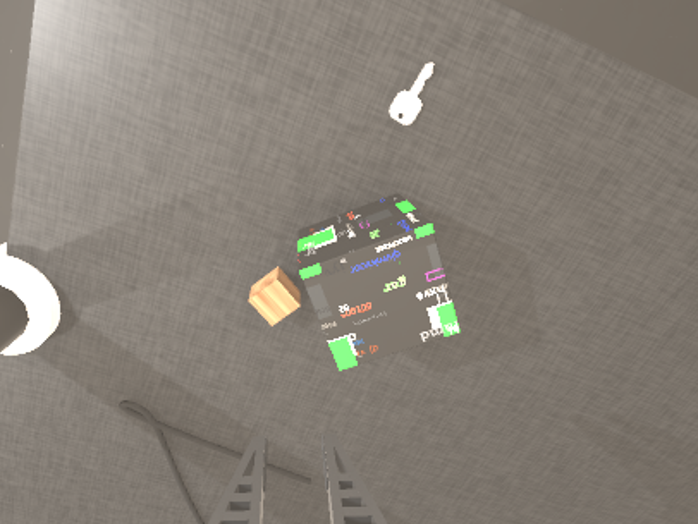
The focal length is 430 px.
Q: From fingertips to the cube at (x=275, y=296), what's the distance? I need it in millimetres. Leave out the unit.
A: 195
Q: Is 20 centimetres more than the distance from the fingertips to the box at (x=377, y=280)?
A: yes
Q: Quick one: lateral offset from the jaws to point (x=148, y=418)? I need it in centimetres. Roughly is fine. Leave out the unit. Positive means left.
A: 14
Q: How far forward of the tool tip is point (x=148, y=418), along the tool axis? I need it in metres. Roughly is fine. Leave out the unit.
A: 0.21
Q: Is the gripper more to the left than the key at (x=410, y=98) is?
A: yes
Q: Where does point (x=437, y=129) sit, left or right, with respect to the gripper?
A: right
